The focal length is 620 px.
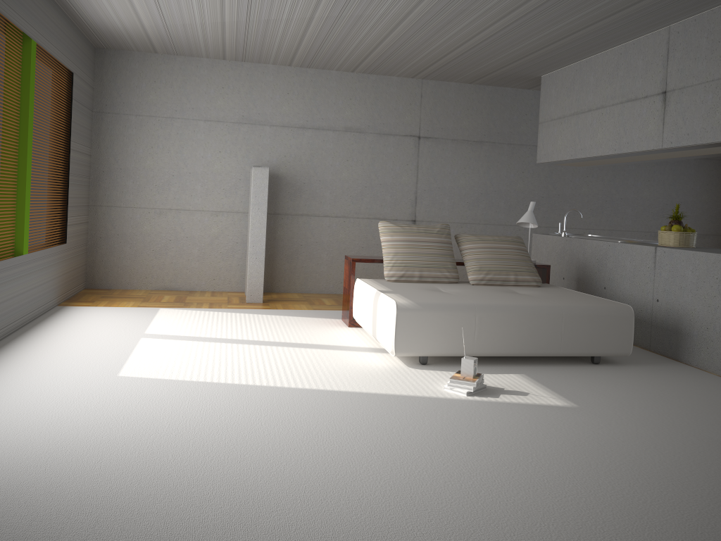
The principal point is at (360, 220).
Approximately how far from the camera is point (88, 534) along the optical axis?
7.50 ft

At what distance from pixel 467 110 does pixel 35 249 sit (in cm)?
596

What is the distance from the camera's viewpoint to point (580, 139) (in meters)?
7.42

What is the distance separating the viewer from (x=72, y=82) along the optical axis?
7886 millimetres

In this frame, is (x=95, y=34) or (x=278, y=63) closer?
(x=95, y=34)

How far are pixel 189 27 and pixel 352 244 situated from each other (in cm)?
364

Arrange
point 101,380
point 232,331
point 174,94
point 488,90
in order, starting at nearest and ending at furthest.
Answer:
1. point 101,380
2. point 232,331
3. point 174,94
4. point 488,90

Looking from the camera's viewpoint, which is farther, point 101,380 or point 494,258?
point 494,258

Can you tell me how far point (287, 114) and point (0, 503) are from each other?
6.69 m

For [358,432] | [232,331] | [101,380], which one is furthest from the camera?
[232,331]

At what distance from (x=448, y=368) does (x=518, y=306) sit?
2.57 ft

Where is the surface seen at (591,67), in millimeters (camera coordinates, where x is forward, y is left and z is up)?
(7254, -2696, 1779)

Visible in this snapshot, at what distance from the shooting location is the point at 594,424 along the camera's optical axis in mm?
3800

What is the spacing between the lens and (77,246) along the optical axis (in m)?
7.59

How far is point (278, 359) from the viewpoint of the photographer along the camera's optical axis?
16.3 ft

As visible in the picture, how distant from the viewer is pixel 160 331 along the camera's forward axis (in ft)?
19.0

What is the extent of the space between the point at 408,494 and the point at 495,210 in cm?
696

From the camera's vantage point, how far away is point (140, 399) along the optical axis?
3821 millimetres

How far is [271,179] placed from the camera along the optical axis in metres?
8.61

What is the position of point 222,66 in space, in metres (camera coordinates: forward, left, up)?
(8.42, 1.86, 2.08)

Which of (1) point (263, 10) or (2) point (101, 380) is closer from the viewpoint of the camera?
(2) point (101, 380)

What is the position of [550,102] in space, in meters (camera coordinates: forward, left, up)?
(8.17, -2.49, 1.55)

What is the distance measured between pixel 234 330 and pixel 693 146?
4.60 metres
